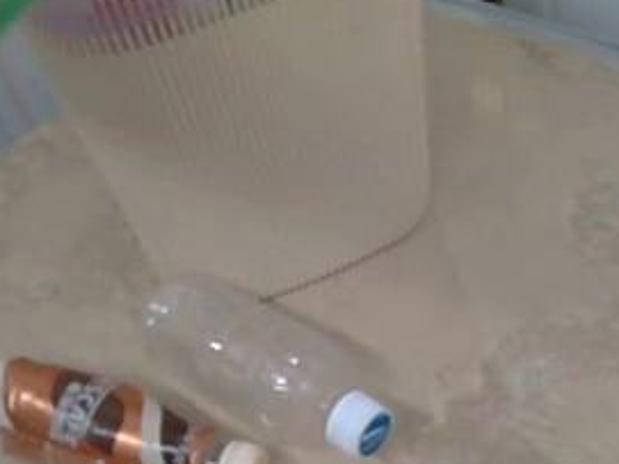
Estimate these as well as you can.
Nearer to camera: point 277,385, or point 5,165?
point 277,385
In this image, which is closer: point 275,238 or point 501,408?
point 501,408
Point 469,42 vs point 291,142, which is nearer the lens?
point 291,142
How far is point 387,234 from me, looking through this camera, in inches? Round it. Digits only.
24
